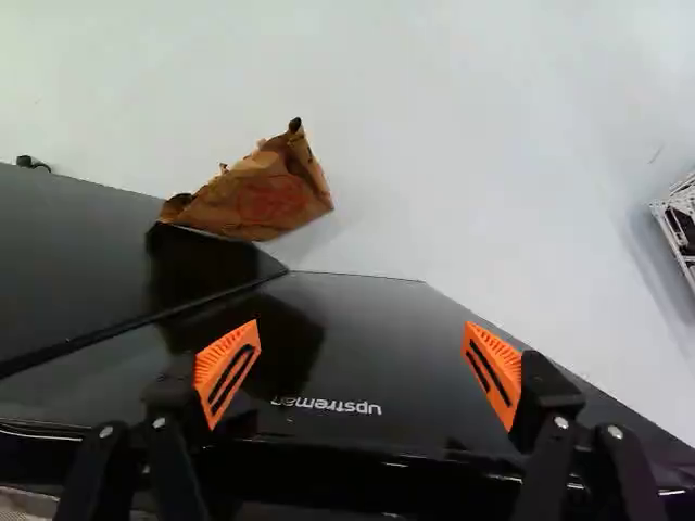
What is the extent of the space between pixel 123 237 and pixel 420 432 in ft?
1.789

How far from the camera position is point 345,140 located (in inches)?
34.79

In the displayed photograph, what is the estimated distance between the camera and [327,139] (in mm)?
885

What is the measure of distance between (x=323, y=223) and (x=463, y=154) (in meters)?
0.531

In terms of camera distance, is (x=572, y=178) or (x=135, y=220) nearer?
(x=135, y=220)

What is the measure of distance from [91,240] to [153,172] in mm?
703

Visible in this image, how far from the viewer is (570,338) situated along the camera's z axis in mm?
930

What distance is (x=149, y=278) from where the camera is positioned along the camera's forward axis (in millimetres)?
384

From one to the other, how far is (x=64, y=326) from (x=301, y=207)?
25.20 inches

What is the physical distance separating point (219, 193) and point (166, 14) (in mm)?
824

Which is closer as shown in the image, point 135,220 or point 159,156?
point 135,220

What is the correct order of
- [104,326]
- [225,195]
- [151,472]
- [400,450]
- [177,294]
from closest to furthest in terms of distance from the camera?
[151,472], [400,450], [104,326], [177,294], [225,195]

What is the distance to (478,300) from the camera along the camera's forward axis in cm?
92.3

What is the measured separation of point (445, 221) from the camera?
902 mm

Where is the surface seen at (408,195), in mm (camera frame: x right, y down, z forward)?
(176, -263, 896)

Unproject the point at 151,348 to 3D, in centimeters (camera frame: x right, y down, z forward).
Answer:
(-19.4, 7.2, 24.3)

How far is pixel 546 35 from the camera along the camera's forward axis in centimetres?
83.8

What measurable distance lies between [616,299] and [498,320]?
43.0cm

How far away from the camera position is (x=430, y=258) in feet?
2.998

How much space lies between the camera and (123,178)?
0.915 metres

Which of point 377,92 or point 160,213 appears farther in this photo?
point 377,92

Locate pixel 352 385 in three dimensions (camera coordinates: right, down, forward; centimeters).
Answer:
(-0.4, 9.3, 21.2)

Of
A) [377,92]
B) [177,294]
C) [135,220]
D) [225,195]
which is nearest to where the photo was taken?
[177,294]
